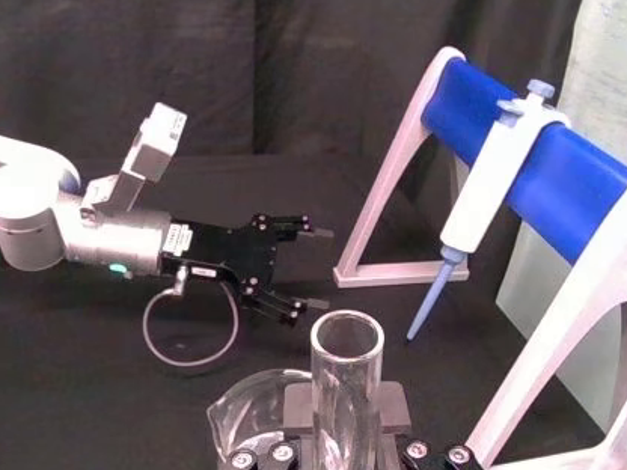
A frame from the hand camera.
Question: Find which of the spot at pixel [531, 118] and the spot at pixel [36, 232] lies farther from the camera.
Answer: The spot at pixel [36, 232] lies farther out.

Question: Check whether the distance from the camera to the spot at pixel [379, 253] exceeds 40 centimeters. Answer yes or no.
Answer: Yes

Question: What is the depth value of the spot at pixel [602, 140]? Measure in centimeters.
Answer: I'd estimate 88.7 centimeters.

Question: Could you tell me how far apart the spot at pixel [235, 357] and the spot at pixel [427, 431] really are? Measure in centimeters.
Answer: My estimate is 18.7 centimeters.

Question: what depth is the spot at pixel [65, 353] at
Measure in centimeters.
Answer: 55.1 centimeters from the camera.

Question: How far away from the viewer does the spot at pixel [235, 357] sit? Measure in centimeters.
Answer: Close to 57.1 centimeters.

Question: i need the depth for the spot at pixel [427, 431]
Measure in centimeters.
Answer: Estimated at 53.1 centimeters.

